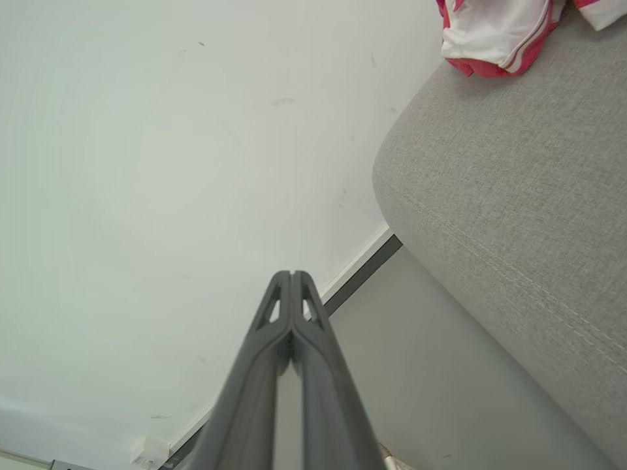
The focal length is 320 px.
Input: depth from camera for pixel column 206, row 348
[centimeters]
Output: 80 centimeters
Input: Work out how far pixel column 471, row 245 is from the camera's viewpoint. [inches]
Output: 10 inches
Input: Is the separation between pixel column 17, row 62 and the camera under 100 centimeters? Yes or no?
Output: yes
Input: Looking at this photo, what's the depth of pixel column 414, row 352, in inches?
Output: 24 inches
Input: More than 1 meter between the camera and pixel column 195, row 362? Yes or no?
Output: no
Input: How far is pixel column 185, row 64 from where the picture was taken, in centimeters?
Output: 55 centimeters
